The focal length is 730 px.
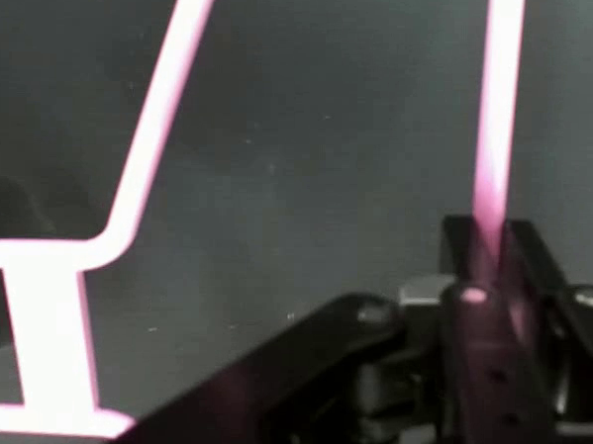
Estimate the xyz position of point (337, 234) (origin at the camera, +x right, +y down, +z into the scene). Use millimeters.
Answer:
(19, 6, 328)

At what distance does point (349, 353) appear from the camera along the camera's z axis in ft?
0.360

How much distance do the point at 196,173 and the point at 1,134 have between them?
0.130m

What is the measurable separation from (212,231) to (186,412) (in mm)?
264

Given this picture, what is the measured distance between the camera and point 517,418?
88 mm

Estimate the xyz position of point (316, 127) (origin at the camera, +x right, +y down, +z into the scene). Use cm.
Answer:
(0.9, -4.2, 31.8)

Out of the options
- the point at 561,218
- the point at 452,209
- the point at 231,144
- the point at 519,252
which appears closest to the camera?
the point at 519,252

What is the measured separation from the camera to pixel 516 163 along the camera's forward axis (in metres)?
0.280

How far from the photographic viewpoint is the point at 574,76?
0.262 metres

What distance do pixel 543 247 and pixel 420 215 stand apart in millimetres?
156

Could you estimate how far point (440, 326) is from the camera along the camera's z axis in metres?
0.123

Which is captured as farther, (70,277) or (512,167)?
(512,167)

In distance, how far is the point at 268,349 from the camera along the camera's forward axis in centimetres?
11.3

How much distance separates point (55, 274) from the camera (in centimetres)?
19.0

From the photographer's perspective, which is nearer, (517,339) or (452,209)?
(517,339)

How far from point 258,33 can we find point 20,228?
0.128m

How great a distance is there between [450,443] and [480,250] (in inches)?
2.41

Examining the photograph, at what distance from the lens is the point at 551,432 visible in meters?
0.087

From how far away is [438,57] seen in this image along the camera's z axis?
285 mm

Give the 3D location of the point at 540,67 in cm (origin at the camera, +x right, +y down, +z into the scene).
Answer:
(9.3, -5.9, 26.7)

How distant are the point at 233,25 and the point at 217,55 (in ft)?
0.054

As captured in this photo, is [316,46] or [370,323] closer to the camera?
[370,323]

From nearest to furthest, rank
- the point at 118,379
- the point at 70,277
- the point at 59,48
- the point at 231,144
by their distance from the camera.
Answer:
the point at 70,277 < the point at 231,144 < the point at 59,48 < the point at 118,379
